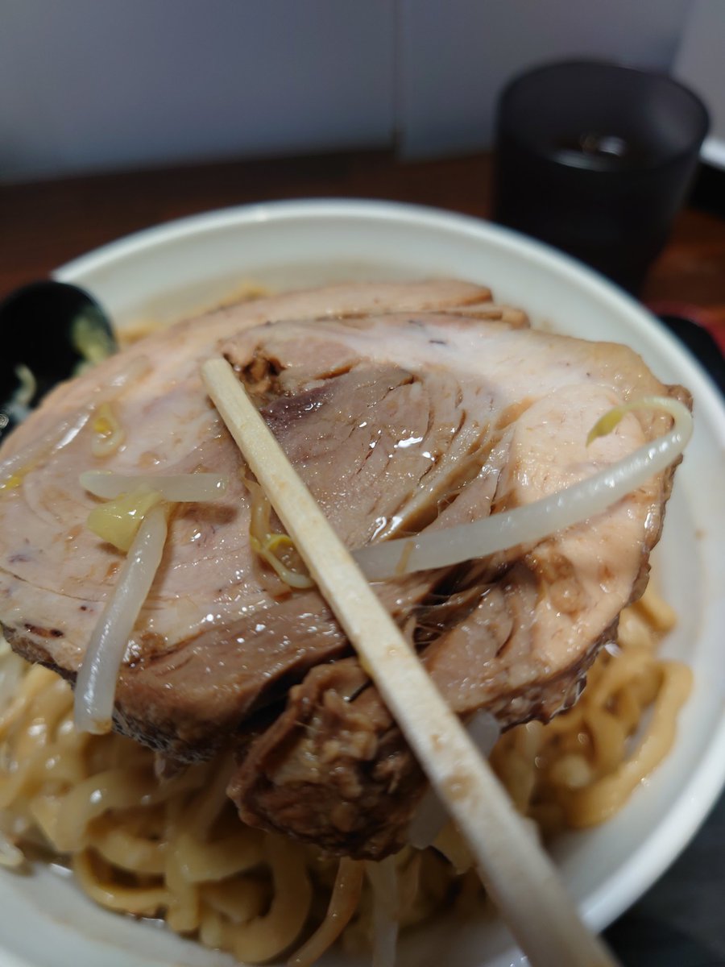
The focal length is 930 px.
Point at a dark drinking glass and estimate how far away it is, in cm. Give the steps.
Position in the image: (596, 161)
Endpoints: (542, 67), (652, 258)
Span in the image = √((652 − 542)² + (258 − 67)²) = 220 px
Actual span ≈ 7.8 cm
Distance from the camera = focal length × actual span ÷ span in the image = 930 × 7.8 ÷ 220 = 33.0 cm
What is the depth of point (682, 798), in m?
0.20
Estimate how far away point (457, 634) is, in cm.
18.1
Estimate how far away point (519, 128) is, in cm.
32.4
